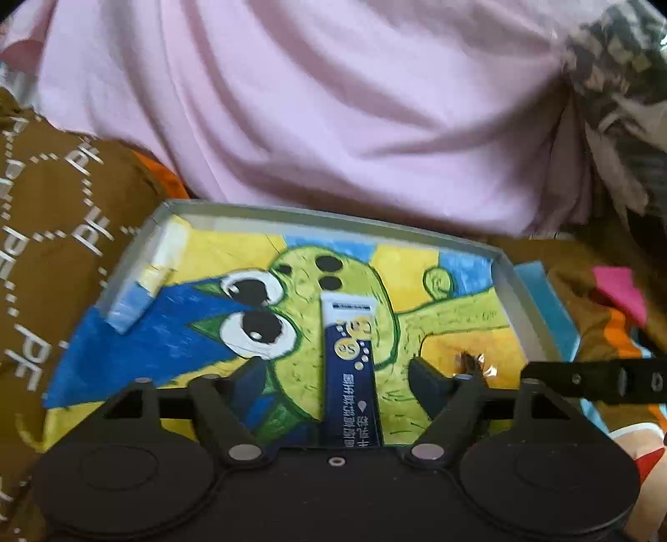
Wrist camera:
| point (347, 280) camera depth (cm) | 27.1 |
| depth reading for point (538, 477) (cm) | 4.4 |
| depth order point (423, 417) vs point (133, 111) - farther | point (133, 111) |
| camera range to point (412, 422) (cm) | 19.0 |
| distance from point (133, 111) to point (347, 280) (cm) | 29.7 |
